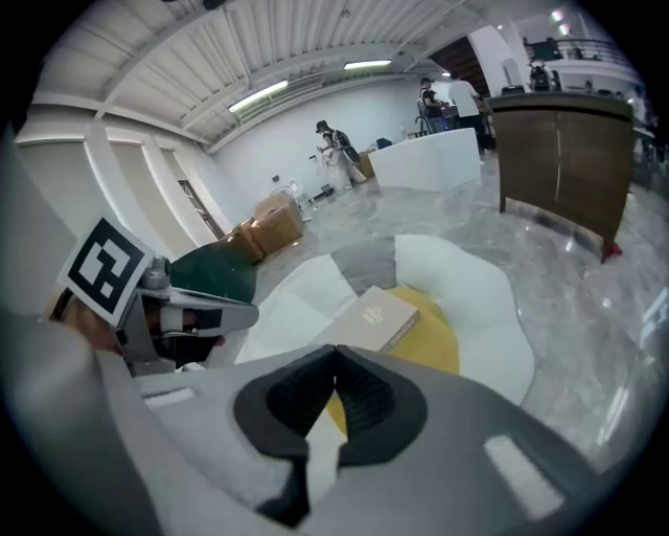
1. the spot at [235, 285] further from lens than the spot at [283, 231]
No
2. Is the spot at [235, 243] in front of the spot at [302, 168], as seen from the camera?
Yes
3. how far the spot at [235, 285] from the spot at [354, 223]
Tell me briefly.
Estimated: 1.27 m.
